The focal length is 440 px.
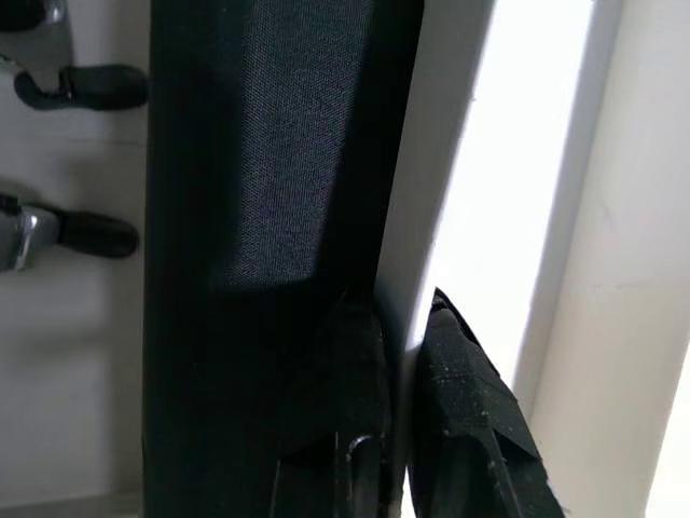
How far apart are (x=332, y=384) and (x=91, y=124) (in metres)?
0.683

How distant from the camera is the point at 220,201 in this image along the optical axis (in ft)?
0.335

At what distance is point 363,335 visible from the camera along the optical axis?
72mm

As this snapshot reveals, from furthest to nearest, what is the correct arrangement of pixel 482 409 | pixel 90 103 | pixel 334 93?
pixel 90 103 → pixel 334 93 → pixel 482 409

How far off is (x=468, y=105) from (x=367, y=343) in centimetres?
4.0

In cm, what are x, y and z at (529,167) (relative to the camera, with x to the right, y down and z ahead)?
(5.8, -2.8, 13.9)

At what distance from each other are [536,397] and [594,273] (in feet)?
0.158

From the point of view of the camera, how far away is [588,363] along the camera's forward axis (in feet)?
0.484

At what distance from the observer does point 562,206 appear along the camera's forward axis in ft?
0.477

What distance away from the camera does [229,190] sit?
10.1 cm

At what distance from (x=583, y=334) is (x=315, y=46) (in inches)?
4.89

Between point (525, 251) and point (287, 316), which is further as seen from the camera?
point (525, 251)

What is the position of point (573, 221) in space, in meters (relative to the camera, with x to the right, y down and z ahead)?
(0.076, -0.012, 0.148)

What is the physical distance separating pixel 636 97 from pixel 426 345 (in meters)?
0.125

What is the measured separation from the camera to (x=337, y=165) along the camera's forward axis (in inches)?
3.90

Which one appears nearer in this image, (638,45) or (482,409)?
(482,409)

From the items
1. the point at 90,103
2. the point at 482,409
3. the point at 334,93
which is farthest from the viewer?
the point at 90,103

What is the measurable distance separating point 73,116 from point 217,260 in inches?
25.26

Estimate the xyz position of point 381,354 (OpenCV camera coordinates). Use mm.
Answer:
(5, 16, 70)

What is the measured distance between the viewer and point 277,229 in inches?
3.83

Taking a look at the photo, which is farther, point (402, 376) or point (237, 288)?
point (237, 288)

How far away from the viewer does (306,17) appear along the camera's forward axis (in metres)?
0.097

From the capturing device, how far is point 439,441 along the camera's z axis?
0.061m
